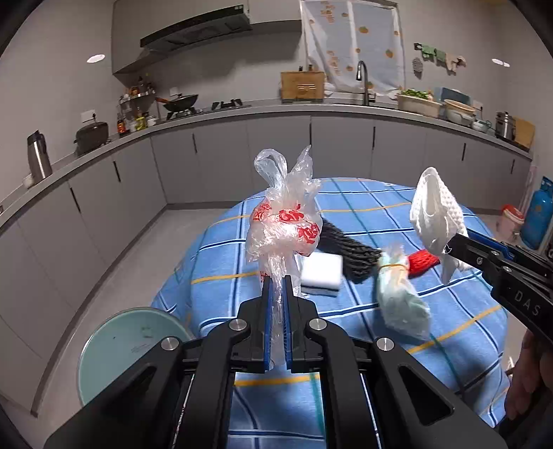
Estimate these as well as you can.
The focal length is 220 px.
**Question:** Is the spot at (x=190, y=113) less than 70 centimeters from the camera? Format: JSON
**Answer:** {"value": false}

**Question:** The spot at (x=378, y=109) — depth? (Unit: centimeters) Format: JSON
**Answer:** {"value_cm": 116.6}

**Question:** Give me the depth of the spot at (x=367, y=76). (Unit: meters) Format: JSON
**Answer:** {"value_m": 1.393}

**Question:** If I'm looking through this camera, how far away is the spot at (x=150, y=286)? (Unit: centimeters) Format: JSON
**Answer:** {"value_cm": 108.6}

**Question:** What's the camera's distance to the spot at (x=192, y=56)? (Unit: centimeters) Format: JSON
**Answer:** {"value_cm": 151.0}

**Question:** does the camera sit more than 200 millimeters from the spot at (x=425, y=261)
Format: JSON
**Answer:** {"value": true}

